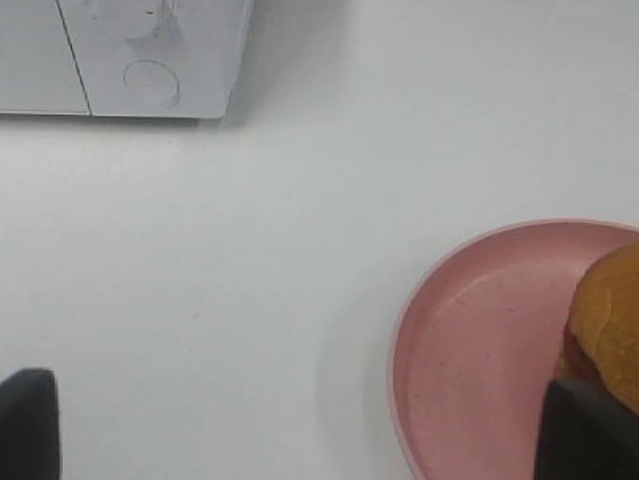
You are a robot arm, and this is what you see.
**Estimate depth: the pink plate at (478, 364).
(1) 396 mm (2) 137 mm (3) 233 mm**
1

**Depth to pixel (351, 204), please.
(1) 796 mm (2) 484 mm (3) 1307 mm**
2

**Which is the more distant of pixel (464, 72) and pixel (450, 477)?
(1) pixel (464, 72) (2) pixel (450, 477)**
1

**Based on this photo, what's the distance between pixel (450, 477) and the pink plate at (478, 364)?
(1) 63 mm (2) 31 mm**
1

